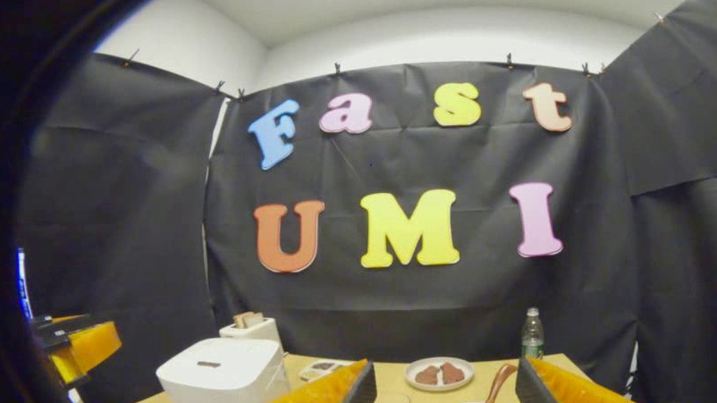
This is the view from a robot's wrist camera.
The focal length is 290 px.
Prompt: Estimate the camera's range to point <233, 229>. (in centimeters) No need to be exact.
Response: ~121 centimeters

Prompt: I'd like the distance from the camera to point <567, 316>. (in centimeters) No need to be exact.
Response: ~77 centimeters

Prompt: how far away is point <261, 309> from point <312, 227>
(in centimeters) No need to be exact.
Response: ~46 centimeters

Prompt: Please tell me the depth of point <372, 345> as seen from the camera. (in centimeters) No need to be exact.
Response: ~95 centimeters

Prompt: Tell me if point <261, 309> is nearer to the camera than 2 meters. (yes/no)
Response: yes

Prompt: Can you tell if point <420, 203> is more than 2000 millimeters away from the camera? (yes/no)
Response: no

